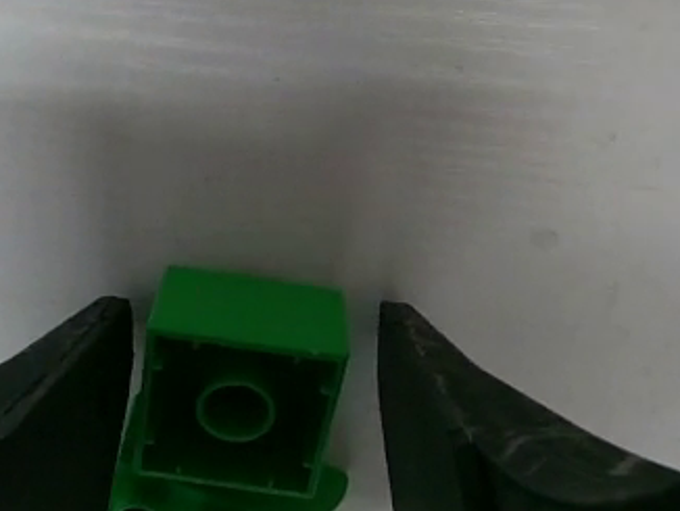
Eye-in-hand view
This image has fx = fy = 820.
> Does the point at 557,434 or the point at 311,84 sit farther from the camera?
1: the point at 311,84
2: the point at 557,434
1
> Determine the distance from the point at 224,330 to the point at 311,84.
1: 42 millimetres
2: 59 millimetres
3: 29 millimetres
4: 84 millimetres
1
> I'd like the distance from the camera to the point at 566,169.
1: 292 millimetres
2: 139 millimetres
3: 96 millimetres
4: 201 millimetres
2
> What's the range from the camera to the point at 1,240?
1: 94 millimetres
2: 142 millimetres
2
